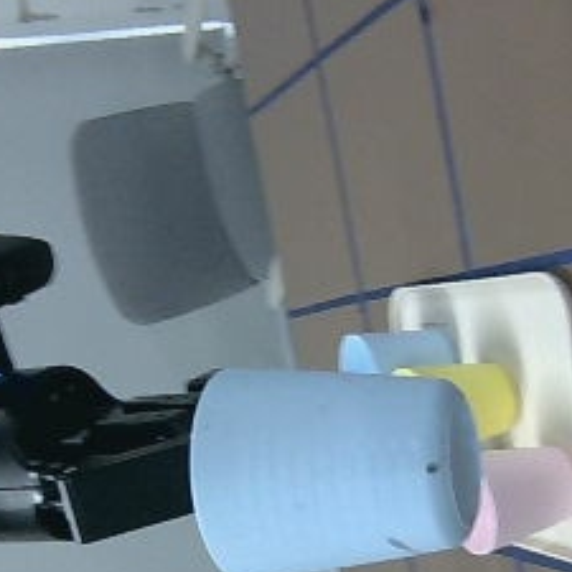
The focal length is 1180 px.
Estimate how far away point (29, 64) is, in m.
2.216
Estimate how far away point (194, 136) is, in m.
2.178
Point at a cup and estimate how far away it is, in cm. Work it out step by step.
Location: (530, 484)
Edge pixels: (523, 448), (523, 537)
Size in the image = 537 - 448 = 89 px
Physical size ≈ 6.7 cm
Distance = focal length × physical size / size in the image = 1180 × 6.7 / 89 = 88.8 cm
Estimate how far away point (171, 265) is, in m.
2.161
